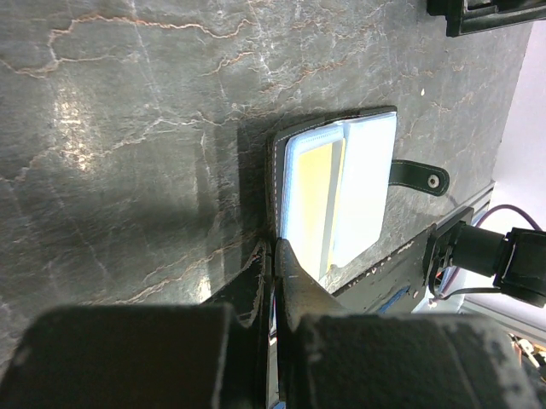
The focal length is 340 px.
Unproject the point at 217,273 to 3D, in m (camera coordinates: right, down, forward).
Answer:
(-0.028, 0.032, 0.155)

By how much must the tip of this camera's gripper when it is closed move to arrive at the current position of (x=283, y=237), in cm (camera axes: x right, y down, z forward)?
(0.5, -0.5, 0.9)

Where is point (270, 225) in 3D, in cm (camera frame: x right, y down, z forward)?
(-0.4, 1.0, 16.4)

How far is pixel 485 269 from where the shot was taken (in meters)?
0.434

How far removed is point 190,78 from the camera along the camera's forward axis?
0.390 ft

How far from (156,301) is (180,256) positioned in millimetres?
20

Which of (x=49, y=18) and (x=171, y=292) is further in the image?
(x=171, y=292)

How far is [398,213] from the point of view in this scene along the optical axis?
1.030 ft

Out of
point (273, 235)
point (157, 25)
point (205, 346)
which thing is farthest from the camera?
point (273, 235)

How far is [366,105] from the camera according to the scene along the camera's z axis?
0.710 feet

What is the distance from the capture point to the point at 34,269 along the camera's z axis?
97mm

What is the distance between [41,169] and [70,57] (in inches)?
1.26

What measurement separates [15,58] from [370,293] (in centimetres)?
30.0

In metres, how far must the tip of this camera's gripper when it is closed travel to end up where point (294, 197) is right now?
0.026

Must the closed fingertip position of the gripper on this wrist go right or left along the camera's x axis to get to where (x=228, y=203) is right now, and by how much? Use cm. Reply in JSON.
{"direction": "left", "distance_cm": 2.0}

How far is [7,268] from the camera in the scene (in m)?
0.092

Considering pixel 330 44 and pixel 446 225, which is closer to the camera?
pixel 330 44

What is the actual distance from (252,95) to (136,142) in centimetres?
5.5

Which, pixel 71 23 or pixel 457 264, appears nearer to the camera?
pixel 71 23

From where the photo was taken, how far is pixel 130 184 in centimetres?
11.3

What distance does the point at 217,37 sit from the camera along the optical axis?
0.401 feet

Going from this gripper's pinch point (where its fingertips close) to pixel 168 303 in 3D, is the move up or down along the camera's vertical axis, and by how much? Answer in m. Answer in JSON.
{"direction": "down", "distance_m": 0.021}

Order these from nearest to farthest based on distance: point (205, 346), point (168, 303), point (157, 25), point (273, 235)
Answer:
point (205, 346), point (157, 25), point (168, 303), point (273, 235)

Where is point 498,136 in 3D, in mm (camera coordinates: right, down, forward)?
(406, -127, 610)

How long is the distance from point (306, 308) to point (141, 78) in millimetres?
87

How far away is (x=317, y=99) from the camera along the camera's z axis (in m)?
0.176

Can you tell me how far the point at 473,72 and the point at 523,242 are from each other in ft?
0.701
